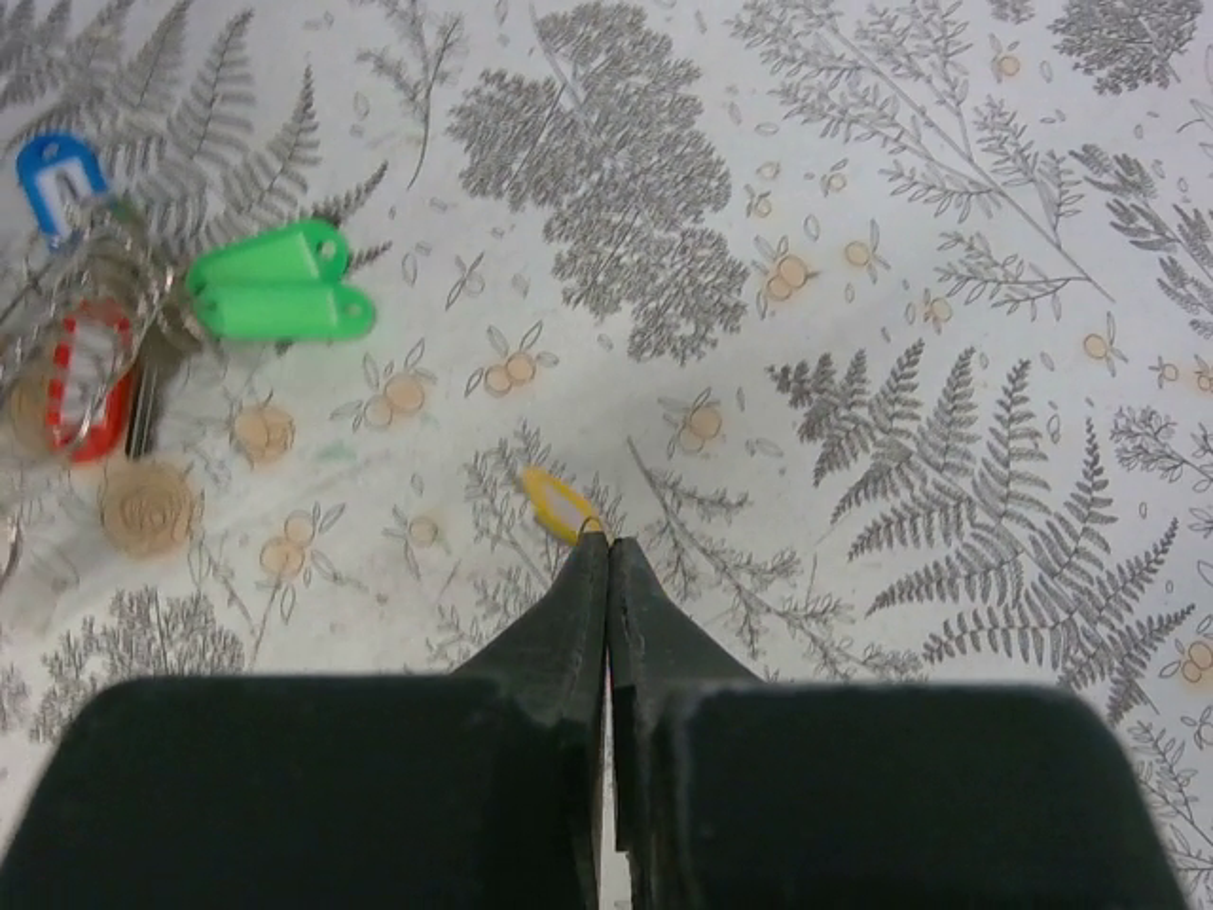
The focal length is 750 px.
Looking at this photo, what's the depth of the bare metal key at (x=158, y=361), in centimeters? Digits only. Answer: 22
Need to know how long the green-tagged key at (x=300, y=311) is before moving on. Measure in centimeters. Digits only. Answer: 5
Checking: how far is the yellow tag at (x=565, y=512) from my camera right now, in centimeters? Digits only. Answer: 23
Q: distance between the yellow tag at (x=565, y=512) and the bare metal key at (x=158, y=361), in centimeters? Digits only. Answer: 13
